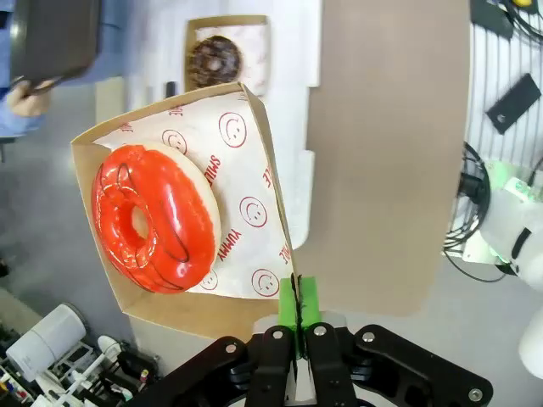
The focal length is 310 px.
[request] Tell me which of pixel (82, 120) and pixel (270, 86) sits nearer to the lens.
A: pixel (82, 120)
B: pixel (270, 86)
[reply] B
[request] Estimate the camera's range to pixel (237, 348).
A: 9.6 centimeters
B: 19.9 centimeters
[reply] A
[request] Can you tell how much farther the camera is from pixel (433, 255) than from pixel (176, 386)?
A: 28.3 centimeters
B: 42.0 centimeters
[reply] B
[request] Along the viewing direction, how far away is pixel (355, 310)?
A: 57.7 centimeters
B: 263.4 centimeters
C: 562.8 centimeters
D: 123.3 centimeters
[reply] A
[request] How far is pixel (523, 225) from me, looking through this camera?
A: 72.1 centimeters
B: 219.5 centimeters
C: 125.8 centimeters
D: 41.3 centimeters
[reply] D
